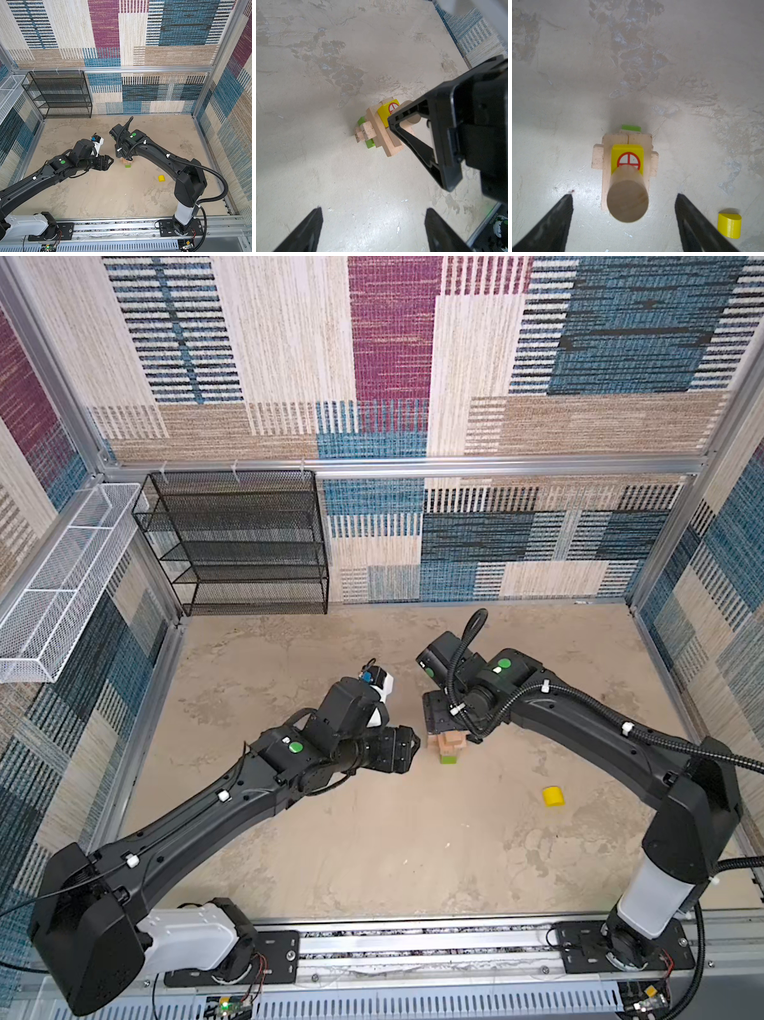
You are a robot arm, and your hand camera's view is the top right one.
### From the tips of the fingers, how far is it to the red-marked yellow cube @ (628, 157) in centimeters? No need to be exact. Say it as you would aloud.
four centimetres

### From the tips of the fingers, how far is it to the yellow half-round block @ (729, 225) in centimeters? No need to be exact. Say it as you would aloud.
twenty-five centimetres

